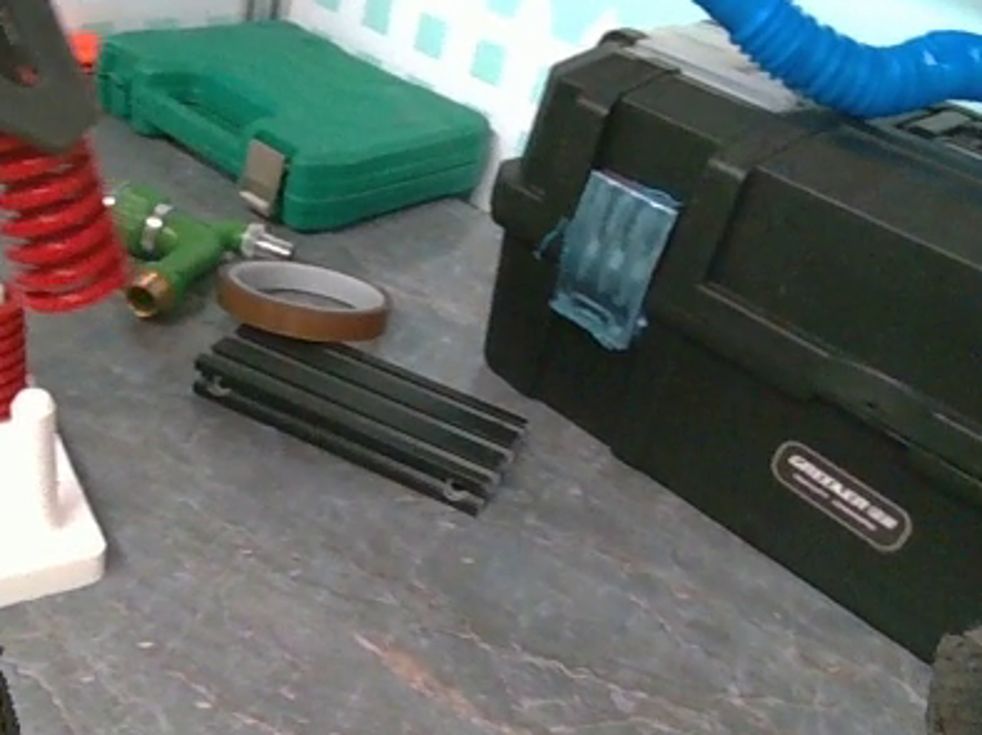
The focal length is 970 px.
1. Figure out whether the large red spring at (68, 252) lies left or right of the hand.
left
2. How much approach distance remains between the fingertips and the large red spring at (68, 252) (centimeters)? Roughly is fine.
16 centimeters
